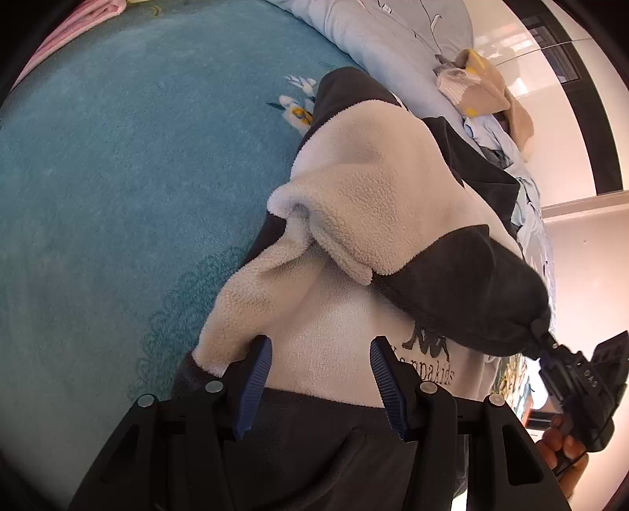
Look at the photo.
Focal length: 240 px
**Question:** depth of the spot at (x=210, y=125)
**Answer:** 5.2 inches

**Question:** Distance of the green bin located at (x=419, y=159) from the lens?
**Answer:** not visible

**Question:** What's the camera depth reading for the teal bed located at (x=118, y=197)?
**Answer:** 3.9 inches

